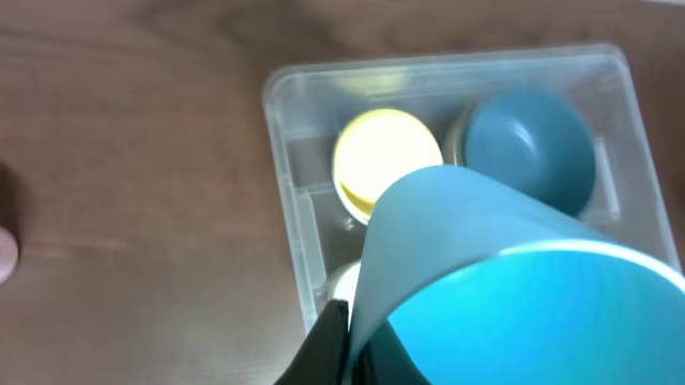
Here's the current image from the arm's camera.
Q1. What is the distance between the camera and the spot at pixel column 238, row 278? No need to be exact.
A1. Roughly 38 centimeters

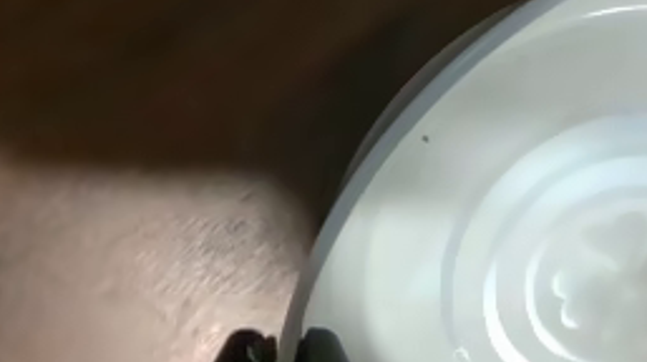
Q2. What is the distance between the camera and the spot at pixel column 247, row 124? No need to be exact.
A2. Roughly 12 centimeters

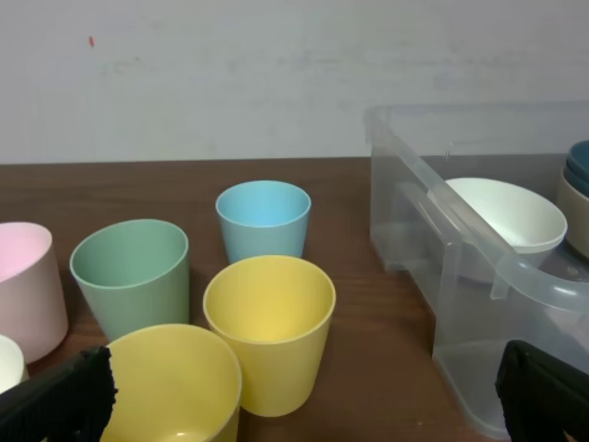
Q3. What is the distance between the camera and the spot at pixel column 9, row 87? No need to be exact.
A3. Roughly 54 centimeters

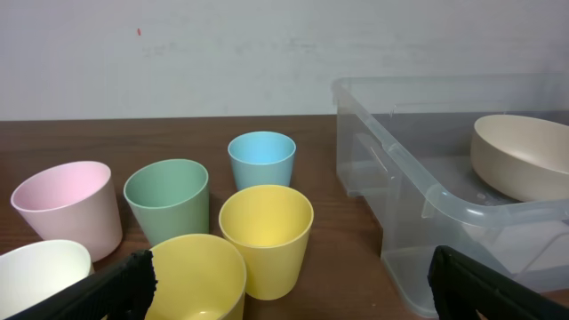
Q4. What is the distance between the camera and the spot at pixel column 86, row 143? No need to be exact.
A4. Roughly 50 centimeters

